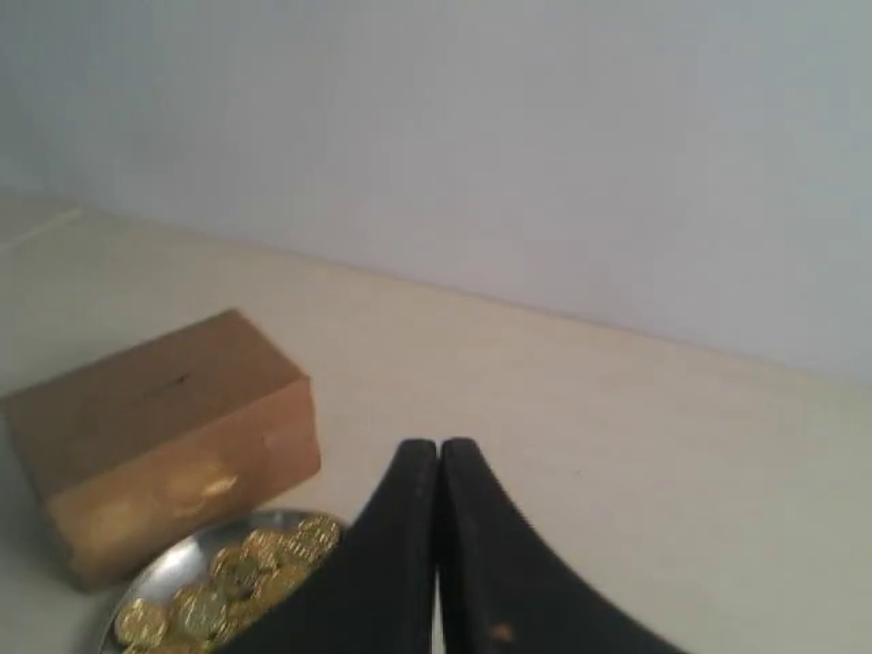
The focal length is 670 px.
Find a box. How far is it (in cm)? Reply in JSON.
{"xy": [164, 423], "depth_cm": 46.7}
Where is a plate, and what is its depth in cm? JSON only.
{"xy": [164, 572], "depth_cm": 47.8}
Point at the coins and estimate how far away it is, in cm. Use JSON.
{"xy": [233, 581], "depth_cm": 47.4}
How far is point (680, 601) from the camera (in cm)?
45.2
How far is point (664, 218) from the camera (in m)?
0.606
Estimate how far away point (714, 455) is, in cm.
55.7
